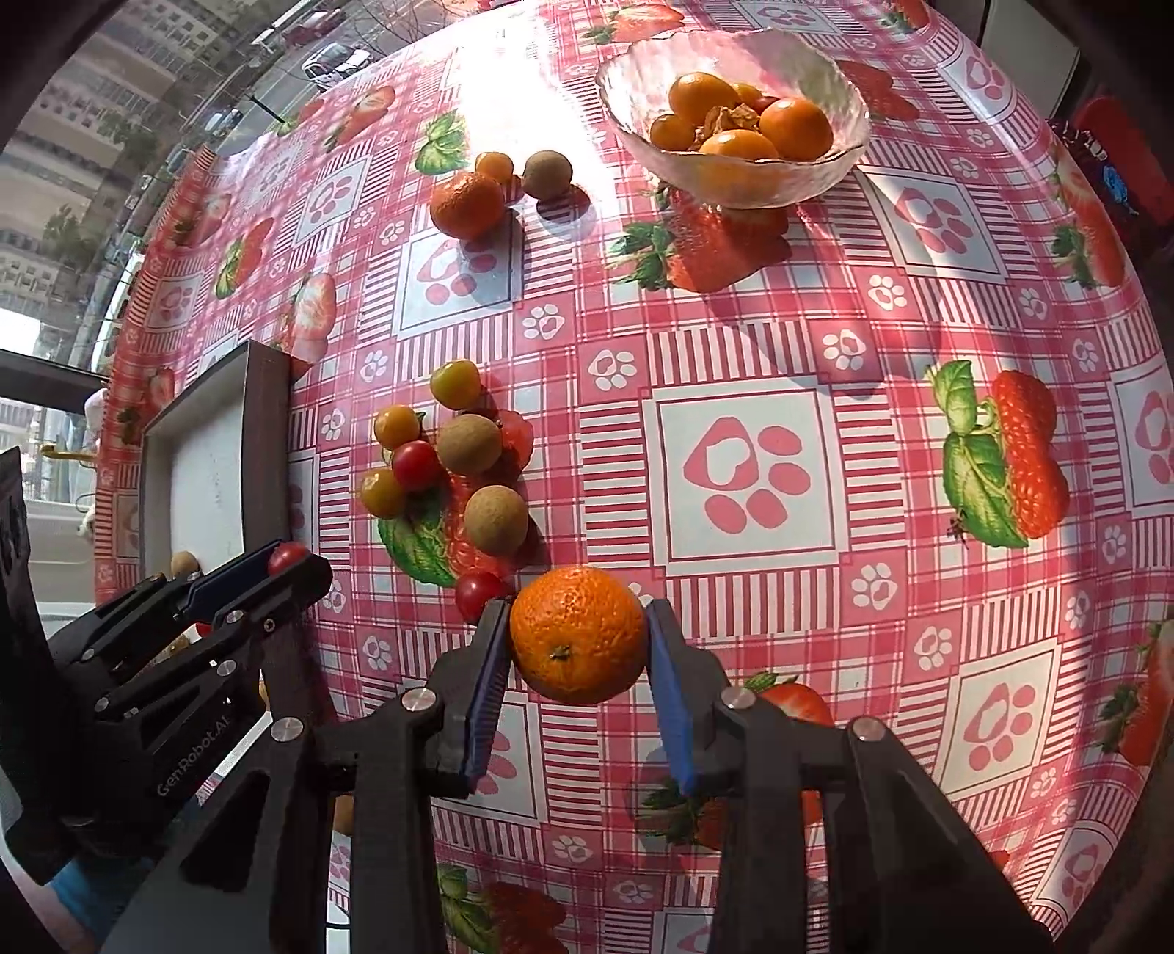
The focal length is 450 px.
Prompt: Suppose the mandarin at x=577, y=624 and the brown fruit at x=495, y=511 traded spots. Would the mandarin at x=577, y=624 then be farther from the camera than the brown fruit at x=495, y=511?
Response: Yes.

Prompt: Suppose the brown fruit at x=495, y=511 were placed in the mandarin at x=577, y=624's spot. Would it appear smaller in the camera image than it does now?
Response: No.

